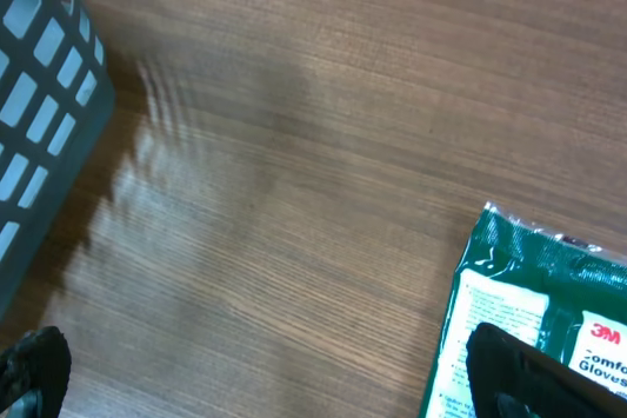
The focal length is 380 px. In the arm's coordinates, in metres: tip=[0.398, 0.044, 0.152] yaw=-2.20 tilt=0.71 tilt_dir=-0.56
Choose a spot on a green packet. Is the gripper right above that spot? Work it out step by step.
Green packet: at (546, 286)
Spot straight below the gripper: (283, 325)
Gap right in the picture ≈ 0.164 m
Gap up in the picture ≈ 0.024 m
Picture right, in the arm's axes = (cos(yaw), sin(yaw)) = (cos(-2.20), sin(-2.20)) = (-0.589, -0.808)
Picture up, in the arm's axes = (-sin(yaw), cos(yaw)) = (0.808, -0.589)
Move = gap right * picture right + gap up * picture up = 0.164 * (-0.589, -0.808) + 0.024 * (0.808, -0.589) = (-0.077, -0.147) m
New position = tip + move = (0.398, 0.044) + (-0.077, -0.147) = (0.321, -0.103) m
Distance to move = sqrt((-0.077)^2 + (-0.147)^2) = 0.166 m
Lined up (within 0.02 m)? 0.166 >= 0.02, so no
